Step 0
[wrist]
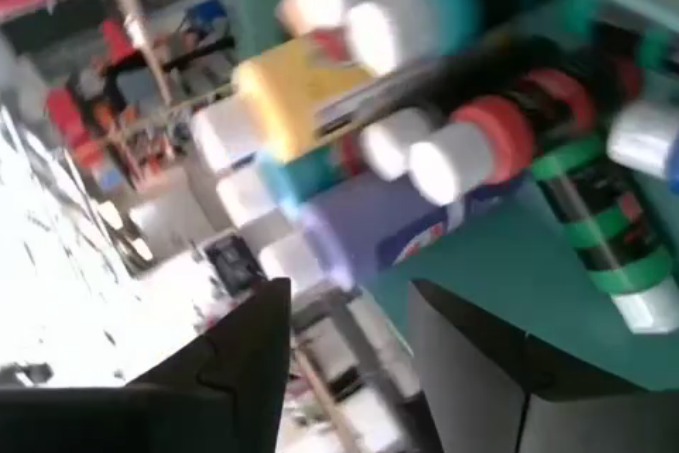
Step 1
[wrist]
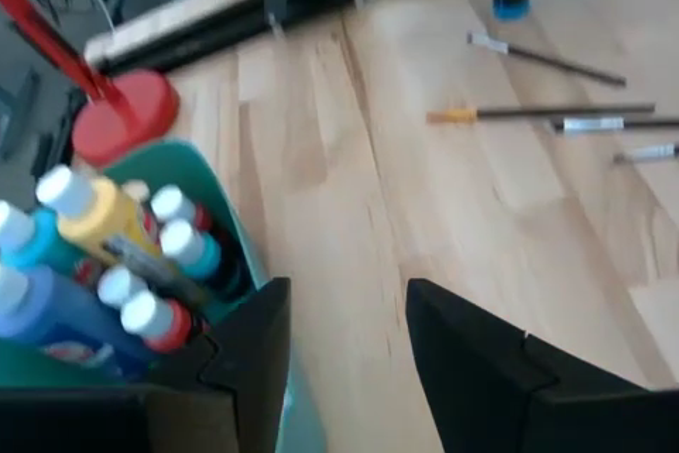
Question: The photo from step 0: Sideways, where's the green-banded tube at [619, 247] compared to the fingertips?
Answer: right by 0.126 m

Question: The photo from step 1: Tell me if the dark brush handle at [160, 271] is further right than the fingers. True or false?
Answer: false

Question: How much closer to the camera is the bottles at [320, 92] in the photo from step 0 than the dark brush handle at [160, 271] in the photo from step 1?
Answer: 0.150 m

